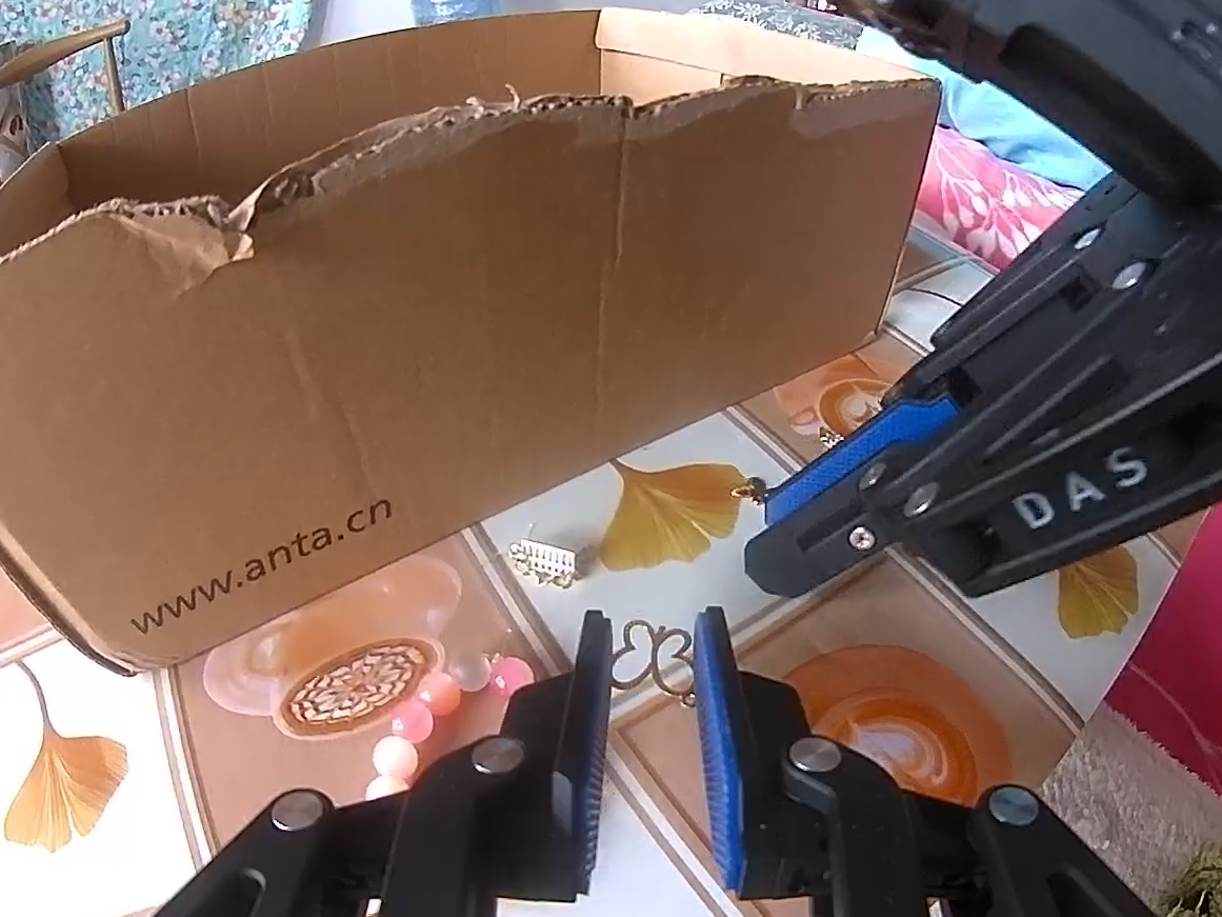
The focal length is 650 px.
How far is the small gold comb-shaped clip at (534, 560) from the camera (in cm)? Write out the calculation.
True size: about 2.1 cm
Opposite edges: (507, 553), (578, 573)
Size in pixels = sqrt((578 - 507)^2 + (573 - 553)^2) = 74 px
Depth = focal length * true size / size in pixels = 650 * 2.1 / 74 = 18.4 cm
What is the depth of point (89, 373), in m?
0.086
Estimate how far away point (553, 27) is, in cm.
29.6
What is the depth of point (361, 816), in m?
0.071
